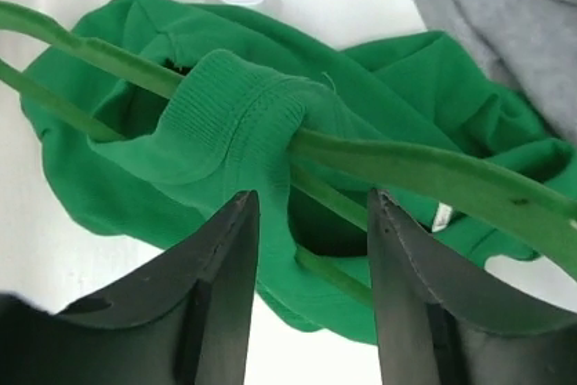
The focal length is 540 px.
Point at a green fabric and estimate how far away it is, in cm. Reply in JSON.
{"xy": [262, 79], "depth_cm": 17.3}
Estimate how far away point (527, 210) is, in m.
0.14
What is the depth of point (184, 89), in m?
0.17
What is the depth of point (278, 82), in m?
0.17
